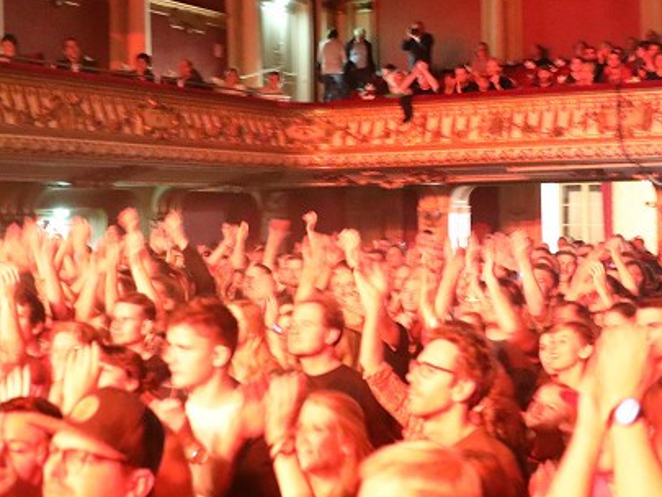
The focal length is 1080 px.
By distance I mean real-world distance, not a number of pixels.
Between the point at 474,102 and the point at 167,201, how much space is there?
5.11 meters

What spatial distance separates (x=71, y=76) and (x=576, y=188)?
1184 centimetres

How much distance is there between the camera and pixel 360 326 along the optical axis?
21.8 ft

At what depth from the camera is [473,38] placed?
69.9ft

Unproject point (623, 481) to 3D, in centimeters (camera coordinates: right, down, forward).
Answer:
(61, 48, 220)

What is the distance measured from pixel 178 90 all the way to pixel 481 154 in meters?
4.67

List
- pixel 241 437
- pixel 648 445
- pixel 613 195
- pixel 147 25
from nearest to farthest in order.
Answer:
pixel 648 445
pixel 241 437
pixel 147 25
pixel 613 195

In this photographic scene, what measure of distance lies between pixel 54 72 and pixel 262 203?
643 cm

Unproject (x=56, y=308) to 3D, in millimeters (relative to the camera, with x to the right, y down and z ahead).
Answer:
(-1602, 349, 6468)

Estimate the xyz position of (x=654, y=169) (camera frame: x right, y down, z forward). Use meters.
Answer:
(4.90, -1.20, 15.95)

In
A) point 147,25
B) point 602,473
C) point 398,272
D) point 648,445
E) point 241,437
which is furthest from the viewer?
point 147,25

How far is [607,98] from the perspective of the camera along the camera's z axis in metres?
15.6

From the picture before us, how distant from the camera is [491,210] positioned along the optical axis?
803 inches

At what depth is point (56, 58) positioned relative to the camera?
55.0 feet

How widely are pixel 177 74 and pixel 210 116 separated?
310cm

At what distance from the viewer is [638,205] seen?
866 inches

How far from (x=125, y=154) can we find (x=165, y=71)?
5.11 meters

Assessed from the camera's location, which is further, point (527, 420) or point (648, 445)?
point (527, 420)

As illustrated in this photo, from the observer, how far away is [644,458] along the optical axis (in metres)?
2.18

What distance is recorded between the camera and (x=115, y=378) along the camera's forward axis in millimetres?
3792

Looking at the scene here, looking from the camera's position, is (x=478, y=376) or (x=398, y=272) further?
(x=398, y=272)

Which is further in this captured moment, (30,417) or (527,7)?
(527,7)

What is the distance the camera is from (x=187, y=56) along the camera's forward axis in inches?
758
